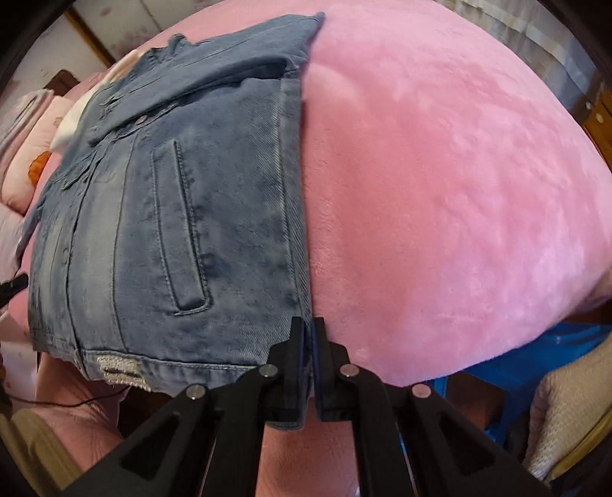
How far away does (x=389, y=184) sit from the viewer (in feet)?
0.37

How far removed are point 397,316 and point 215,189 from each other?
122mm

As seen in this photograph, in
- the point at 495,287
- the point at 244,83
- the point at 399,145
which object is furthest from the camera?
the point at 244,83

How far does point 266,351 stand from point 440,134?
0.17 m

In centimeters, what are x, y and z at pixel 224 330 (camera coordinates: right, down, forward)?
(-4.3, 3.6, 11.6)

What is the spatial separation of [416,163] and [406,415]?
0.401 ft

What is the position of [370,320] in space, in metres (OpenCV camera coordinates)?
(0.031, 0.028, 0.110)

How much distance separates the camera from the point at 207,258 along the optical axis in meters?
0.12

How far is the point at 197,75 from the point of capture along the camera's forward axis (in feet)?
0.57

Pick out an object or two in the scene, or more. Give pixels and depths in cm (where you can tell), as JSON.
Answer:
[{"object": "jacket", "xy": [172, 213], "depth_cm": 13.1}, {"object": "cream knit", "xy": [565, 412]}, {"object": "pink bed", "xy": [439, 190], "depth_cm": 10.7}]

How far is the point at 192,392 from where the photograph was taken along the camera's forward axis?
64mm

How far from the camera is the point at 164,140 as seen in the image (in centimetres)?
14.4

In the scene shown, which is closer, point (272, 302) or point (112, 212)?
point (272, 302)

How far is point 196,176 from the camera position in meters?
0.13

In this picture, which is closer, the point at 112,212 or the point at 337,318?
the point at 337,318

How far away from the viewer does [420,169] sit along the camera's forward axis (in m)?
0.11

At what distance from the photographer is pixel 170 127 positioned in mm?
146
